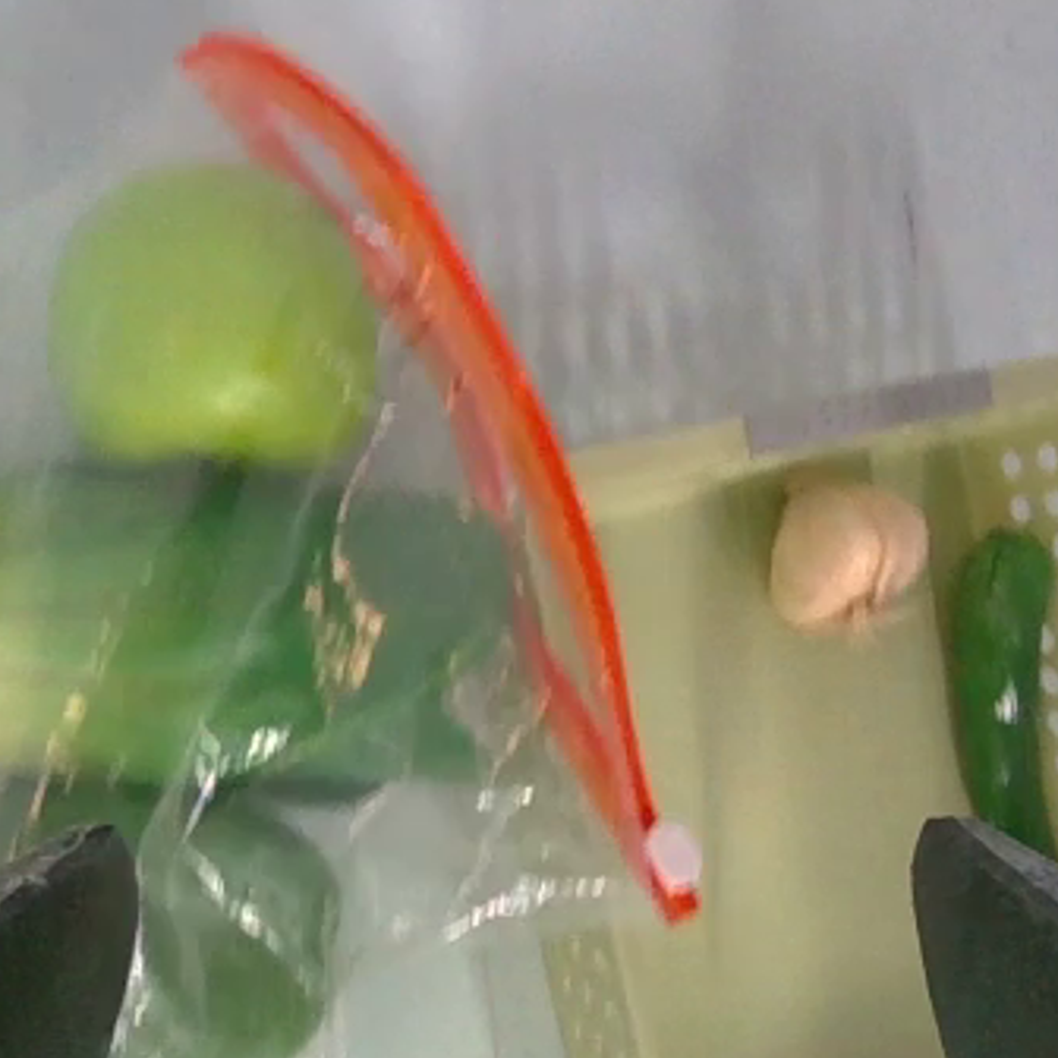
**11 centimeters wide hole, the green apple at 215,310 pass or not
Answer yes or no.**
yes

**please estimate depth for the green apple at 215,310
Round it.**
30 centimeters

